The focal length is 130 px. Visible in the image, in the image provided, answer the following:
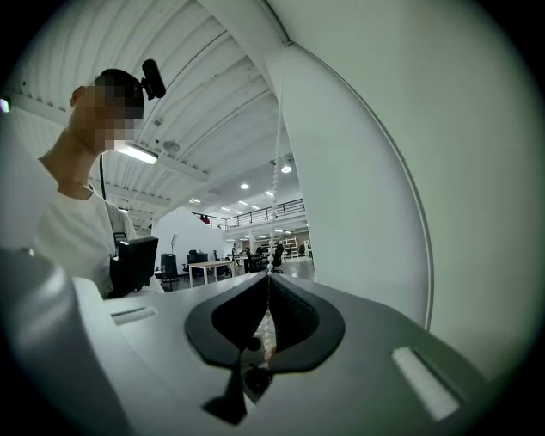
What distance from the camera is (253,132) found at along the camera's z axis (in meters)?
1.493

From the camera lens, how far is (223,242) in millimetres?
4813

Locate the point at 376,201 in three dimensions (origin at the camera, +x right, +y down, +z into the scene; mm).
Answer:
(178, -27, 185)

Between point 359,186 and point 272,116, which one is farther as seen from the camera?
point 272,116

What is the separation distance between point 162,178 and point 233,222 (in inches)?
117.08

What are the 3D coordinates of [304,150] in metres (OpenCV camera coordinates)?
(0.072, -0.149, 0.264)

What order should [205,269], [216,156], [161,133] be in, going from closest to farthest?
[161,133], [216,156], [205,269]

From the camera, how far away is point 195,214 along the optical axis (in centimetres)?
428.8

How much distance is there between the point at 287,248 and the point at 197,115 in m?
4.662

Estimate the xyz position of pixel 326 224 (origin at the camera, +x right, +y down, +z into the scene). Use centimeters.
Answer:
(9.7, 1.3, 22.5)

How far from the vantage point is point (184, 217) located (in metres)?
3.973

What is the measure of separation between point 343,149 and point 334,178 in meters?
0.068

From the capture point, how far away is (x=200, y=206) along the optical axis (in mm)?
4319

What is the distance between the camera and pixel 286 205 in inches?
184.17

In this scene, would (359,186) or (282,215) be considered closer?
(359,186)

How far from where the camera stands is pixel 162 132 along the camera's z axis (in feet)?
3.799

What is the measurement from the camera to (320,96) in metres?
0.261

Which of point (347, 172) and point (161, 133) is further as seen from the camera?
point (161, 133)

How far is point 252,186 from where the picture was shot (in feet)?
12.482

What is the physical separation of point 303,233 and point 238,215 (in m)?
2.501

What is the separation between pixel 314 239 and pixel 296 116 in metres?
0.313

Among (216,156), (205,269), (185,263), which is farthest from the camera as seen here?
(185,263)

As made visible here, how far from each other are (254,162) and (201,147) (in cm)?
80.5
